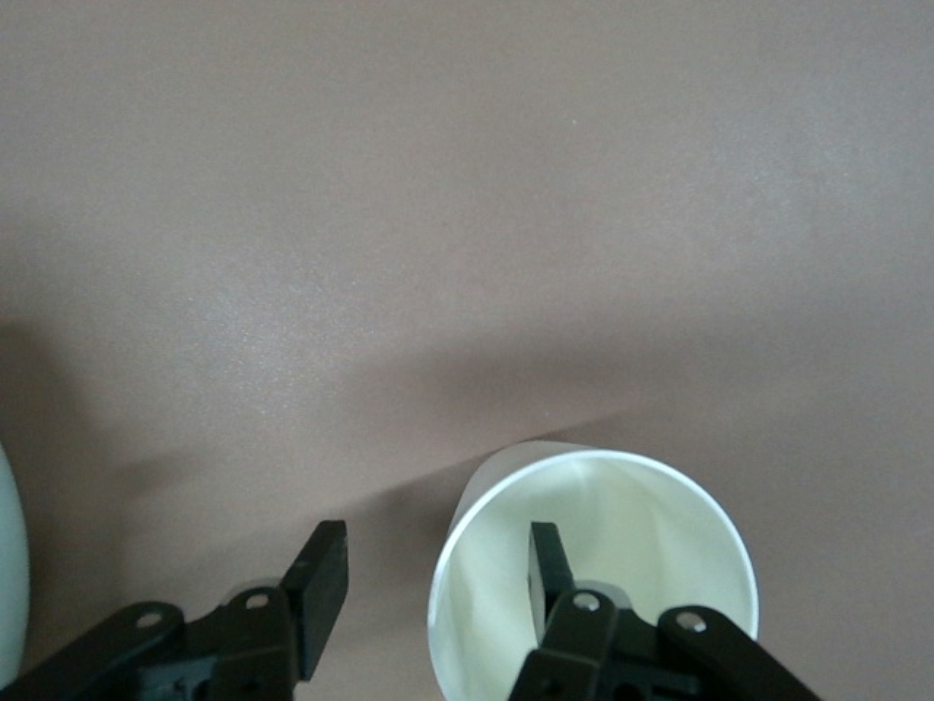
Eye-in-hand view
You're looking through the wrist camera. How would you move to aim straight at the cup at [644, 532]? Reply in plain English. Aiming the tool tip at the cup at [644, 532] without moving forward requires 2.7 in to the right and 0.0 in up.
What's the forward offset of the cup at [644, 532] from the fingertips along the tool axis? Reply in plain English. Ignoring sideways offset, the cup at [644, 532] is ahead of the fingertips along the tool axis by 1.0 in.
